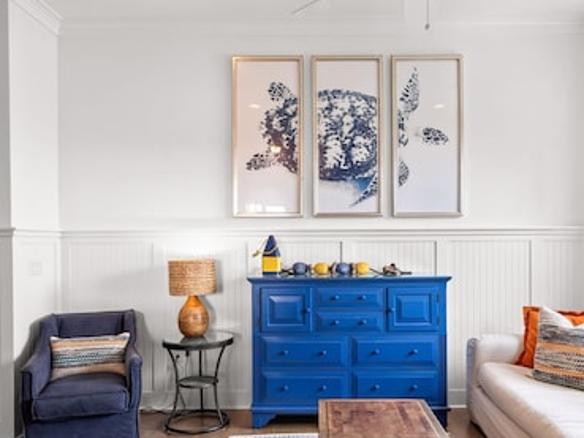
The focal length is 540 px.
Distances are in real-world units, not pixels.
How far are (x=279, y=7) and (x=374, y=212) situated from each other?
1.62 metres

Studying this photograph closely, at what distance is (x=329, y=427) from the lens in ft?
7.78

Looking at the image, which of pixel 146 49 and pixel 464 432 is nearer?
pixel 464 432

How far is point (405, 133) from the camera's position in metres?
4.06

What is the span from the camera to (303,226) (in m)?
4.07

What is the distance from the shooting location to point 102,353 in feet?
11.6

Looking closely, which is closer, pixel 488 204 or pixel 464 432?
pixel 464 432

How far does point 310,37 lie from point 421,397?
108 inches

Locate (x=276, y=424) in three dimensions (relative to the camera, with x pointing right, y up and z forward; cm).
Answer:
(-10, -142, 362)

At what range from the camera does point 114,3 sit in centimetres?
391

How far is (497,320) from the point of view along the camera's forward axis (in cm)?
397

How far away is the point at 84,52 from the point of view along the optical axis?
422 cm

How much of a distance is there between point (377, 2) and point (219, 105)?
1.36 meters

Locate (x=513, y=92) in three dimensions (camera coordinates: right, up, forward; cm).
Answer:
(169, 96, 407)

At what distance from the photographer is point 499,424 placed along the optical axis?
2.91 meters

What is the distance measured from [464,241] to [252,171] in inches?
66.5

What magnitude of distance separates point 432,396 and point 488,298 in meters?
0.96

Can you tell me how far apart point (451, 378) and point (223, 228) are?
6.84ft

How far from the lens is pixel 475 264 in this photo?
398cm

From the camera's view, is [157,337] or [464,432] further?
[157,337]

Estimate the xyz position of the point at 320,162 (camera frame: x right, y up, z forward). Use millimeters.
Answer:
(223, 424, 4077)
